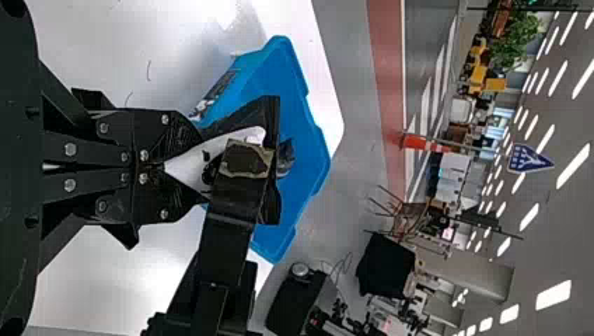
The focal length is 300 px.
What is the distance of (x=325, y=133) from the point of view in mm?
735

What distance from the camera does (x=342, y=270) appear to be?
396.1 centimetres

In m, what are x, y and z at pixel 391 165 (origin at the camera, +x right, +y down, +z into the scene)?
(1.474, -0.015, 4.746)

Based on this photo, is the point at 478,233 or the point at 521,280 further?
the point at 478,233

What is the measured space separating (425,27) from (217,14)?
15.276 ft

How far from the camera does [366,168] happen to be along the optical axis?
147.65 inches

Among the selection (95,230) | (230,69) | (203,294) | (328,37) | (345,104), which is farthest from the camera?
(345,104)

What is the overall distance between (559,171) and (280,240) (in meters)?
6.324

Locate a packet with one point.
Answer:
[216, 146]

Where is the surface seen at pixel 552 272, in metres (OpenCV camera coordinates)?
(3.565, 1.476, 4.193)

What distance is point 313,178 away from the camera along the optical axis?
1.942 ft

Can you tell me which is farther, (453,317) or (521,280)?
(453,317)

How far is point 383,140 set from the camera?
4.039m

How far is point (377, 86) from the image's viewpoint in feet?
10.900

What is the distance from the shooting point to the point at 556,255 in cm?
423.1

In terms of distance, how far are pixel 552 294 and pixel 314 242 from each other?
3510mm

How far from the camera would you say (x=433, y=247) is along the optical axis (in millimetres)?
6528

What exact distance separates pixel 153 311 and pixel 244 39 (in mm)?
401
